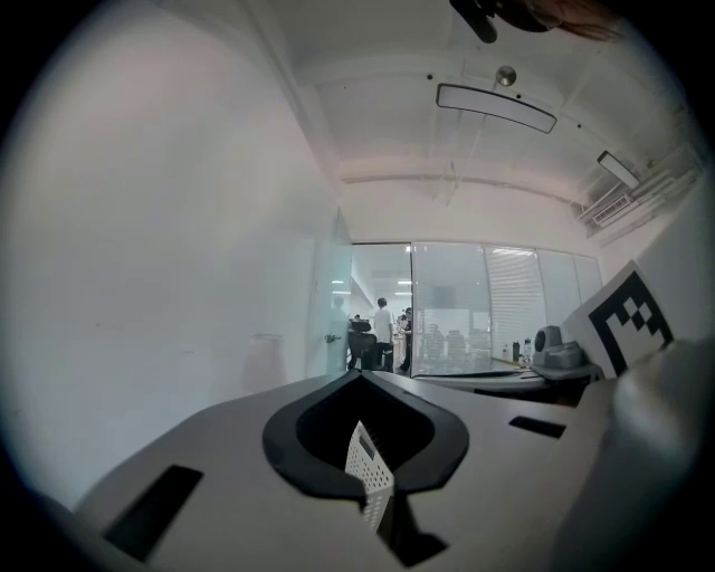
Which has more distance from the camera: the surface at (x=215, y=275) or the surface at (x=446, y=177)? surface at (x=446, y=177)
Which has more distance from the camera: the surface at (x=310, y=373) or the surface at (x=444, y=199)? surface at (x=444, y=199)
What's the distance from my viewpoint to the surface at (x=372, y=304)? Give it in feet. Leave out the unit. 8.1
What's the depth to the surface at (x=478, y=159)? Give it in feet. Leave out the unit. 5.9
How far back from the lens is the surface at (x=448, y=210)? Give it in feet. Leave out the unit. 7.7
